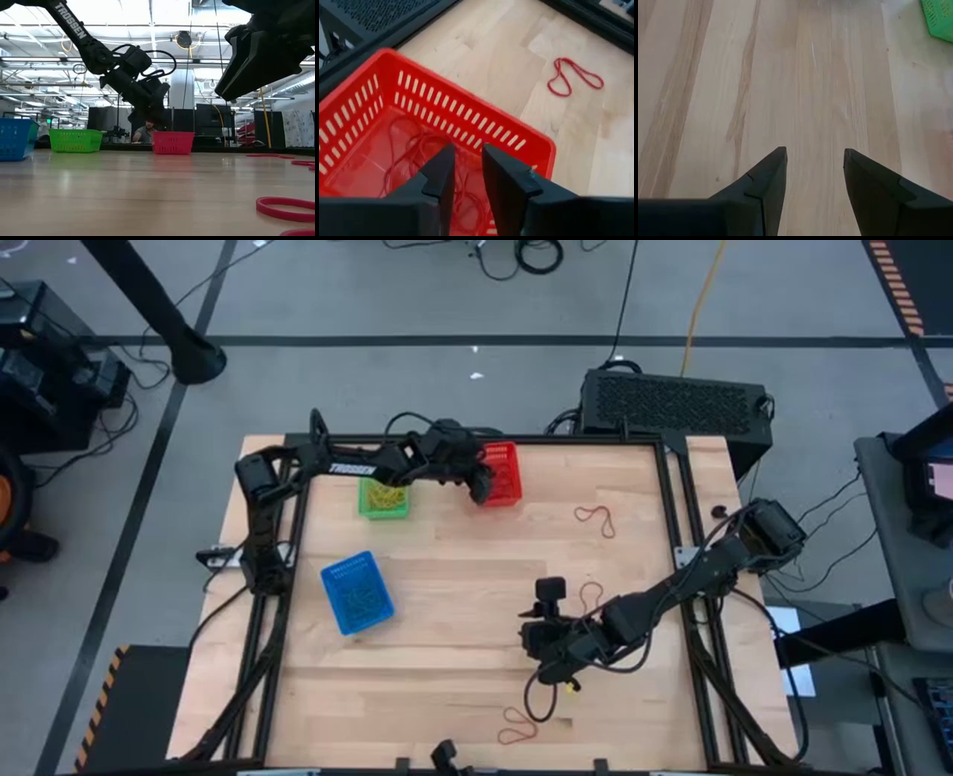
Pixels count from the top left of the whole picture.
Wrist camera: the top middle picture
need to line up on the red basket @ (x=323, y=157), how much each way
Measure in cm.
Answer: Left: 9.7 centimeters, down: 1.8 centimeters.
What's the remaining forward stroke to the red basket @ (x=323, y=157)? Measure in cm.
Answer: Around 3.0 centimeters.
